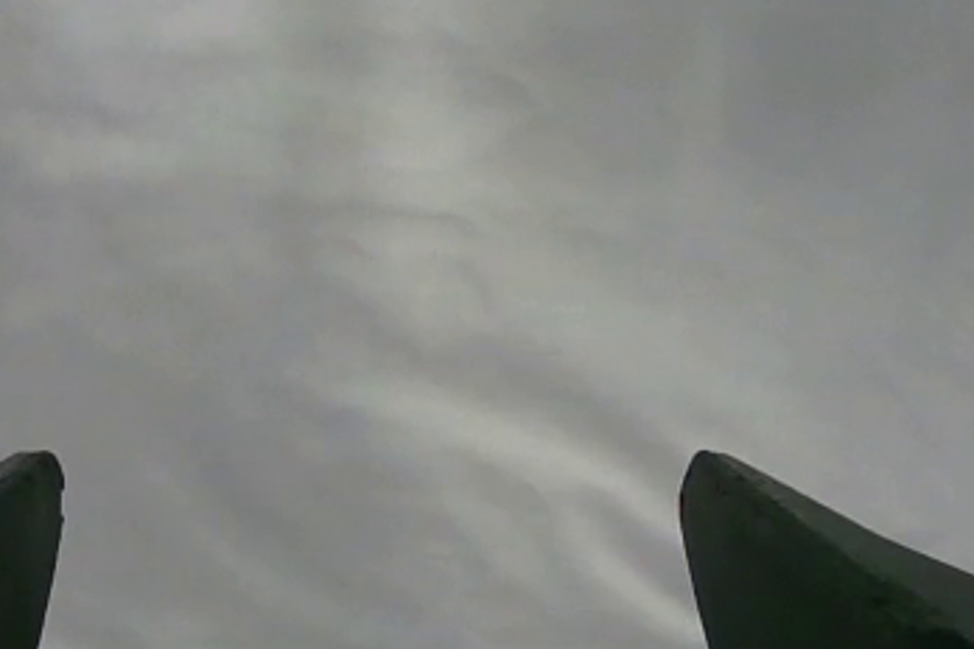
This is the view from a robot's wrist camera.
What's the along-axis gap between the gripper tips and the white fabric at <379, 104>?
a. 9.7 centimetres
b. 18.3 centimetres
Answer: a
